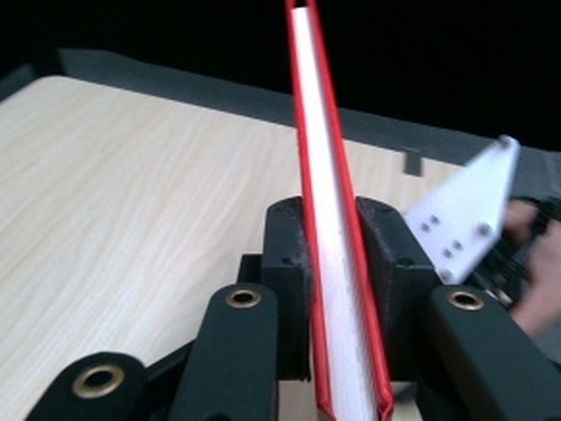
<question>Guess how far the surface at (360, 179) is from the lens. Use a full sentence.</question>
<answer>Measured from the camera, the surface at (360, 179) is 46.7 centimetres away.</answer>
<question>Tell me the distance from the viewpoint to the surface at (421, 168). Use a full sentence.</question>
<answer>From where the picture was taken, the surface at (421, 168) is about 48.9 centimetres away.</answer>
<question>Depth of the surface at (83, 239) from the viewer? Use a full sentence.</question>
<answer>From the look of it, the surface at (83, 239) is 38.6 centimetres from the camera.</answer>
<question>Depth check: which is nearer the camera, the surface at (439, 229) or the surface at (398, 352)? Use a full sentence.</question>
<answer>In this photo, of the surface at (439, 229) and the surface at (398, 352), the one closer to the camera is the surface at (398, 352).</answer>
